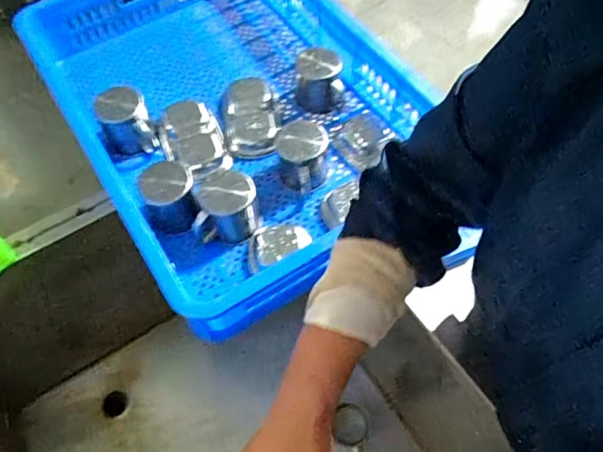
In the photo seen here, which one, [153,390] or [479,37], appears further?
[479,37]

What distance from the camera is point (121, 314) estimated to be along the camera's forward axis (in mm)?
941

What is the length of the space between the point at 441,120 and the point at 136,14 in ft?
2.109

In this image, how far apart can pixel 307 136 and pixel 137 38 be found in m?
0.401

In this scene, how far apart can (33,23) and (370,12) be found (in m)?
1.385

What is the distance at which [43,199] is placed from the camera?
112.7cm

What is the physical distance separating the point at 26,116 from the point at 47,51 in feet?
1.309

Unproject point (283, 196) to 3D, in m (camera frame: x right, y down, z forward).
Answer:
(-0.024, -0.041, 0.678)

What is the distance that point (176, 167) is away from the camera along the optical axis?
0.614 metres

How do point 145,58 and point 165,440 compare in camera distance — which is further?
point 165,440

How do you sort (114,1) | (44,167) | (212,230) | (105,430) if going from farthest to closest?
(44,167) > (105,430) > (114,1) > (212,230)

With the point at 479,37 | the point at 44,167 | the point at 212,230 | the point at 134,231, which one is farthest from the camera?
the point at 479,37

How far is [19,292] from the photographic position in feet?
2.621

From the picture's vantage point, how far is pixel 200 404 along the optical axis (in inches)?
36.68

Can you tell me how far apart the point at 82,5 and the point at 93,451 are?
0.753 metres

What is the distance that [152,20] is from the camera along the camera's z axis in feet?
2.765

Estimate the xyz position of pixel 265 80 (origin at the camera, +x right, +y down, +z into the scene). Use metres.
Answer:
(-0.057, -0.228, 0.774)

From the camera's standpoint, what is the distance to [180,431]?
2.955 feet

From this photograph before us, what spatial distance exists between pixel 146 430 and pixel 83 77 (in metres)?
0.628

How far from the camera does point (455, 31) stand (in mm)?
1923

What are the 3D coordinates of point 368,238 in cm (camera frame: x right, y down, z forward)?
(5.4, 1.0, 40.1)

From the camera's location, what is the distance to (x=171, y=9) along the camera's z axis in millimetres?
855

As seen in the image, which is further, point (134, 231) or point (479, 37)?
point (479, 37)
